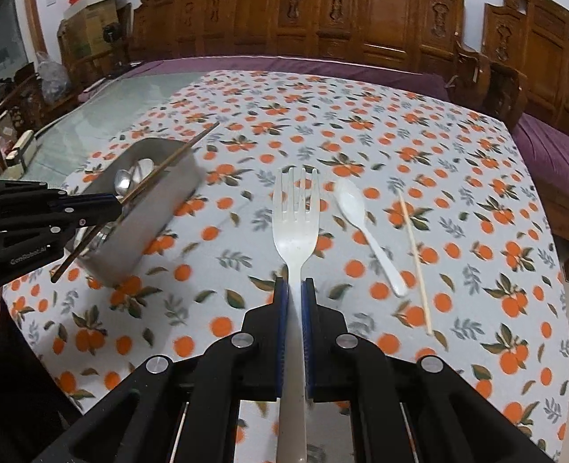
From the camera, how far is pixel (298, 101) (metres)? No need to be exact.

0.52 m

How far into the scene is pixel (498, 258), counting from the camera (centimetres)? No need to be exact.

25 cm

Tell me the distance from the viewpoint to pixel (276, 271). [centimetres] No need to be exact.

27 cm

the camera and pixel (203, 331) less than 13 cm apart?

no

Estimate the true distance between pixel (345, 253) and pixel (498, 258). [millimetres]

195 mm

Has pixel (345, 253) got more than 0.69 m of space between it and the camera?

no

